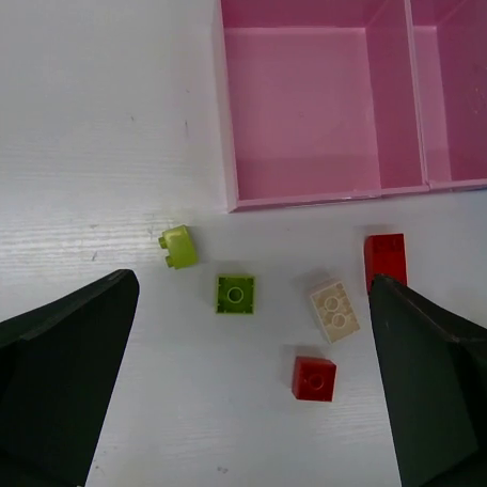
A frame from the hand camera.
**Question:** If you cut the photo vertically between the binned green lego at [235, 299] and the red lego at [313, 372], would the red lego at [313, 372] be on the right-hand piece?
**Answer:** Yes

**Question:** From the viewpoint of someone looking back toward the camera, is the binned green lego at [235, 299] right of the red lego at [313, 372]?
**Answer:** Yes

